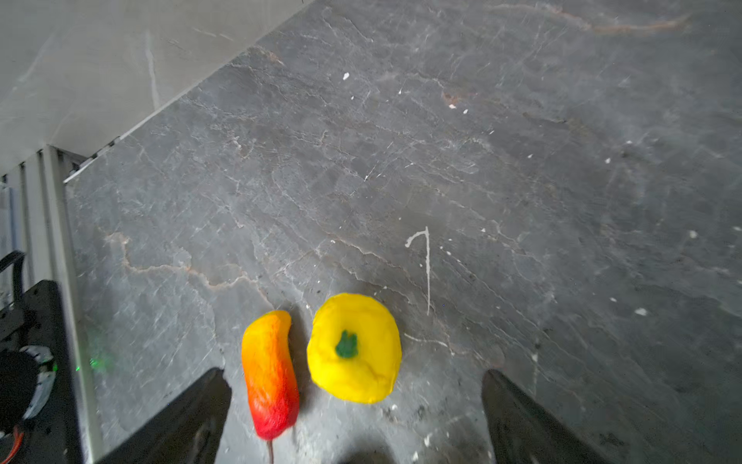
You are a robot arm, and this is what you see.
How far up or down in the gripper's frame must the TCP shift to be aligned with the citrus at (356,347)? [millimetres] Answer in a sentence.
The gripper's vertical error to the citrus at (356,347), expressed in its own frame, is 41 millimetres down.
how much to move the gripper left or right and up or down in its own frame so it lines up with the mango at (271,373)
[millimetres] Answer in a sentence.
Aligning the claw with the mango at (271,373) in the tool frame takes 61 millimetres to the left and 83 millimetres down.
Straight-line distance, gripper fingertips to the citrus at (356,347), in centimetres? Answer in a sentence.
The Euclidean distance from the gripper fingertips to the citrus at (356,347) is 6.4 centimetres.
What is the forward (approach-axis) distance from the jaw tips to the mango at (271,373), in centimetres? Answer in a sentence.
Measured along the approach axis, the fingertips are short of the mango at (271,373) by 6.4 centimetres.
